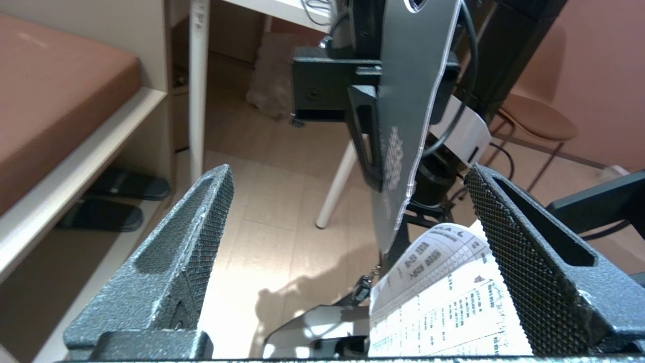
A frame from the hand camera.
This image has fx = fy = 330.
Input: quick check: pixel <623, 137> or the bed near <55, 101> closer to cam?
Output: the bed near <55, 101>
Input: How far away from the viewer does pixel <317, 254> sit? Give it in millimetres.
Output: 1157 mm
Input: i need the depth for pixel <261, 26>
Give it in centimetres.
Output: 172.9 cm
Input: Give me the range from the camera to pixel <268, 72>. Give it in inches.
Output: 60.9 in
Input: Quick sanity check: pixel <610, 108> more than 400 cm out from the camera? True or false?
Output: false
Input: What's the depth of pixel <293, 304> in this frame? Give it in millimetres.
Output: 1001 mm
